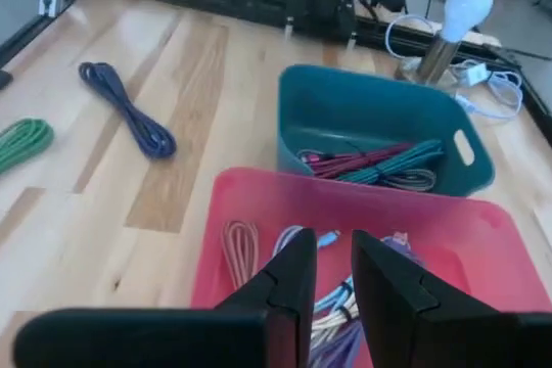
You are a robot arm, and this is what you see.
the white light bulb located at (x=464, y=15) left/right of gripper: Right
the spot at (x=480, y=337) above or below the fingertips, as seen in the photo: Below
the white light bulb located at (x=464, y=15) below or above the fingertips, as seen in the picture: Above
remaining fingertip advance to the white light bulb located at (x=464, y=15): 15.1 inches
